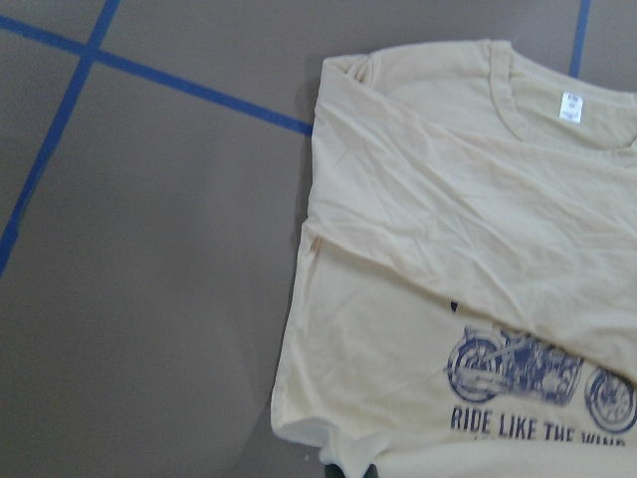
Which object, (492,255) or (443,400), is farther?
(492,255)

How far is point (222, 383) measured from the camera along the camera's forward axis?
333mm

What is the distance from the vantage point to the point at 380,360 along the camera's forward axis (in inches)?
13.94

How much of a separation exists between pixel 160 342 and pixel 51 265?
94 millimetres

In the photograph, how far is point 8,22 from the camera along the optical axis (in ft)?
1.139

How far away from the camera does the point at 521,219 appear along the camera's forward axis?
0.395 metres

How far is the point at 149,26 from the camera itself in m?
0.365

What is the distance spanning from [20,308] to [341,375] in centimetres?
23.2

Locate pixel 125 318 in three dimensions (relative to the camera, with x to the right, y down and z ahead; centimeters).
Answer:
(-13.7, 5.4, 32.9)

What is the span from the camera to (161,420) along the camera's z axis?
32.3 centimetres

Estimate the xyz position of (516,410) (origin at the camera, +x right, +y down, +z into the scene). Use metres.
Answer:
(0.155, 0.133, 0.365)

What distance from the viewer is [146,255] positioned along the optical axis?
33.9cm

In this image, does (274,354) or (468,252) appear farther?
(468,252)

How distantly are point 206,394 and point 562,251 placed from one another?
315mm

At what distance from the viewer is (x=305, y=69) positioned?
38.5cm

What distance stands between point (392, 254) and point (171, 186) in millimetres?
179

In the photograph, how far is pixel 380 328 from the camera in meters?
0.358

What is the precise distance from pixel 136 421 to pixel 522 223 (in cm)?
33.9

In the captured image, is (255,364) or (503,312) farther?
(503,312)

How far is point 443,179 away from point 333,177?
9.5 centimetres

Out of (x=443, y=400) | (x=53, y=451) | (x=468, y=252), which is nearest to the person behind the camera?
(x=53, y=451)

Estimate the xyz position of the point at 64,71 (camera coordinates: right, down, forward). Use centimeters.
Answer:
(-19.1, -12.8, 34.7)

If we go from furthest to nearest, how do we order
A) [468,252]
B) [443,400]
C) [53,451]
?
1. [468,252]
2. [443,400]
3. [53,451]
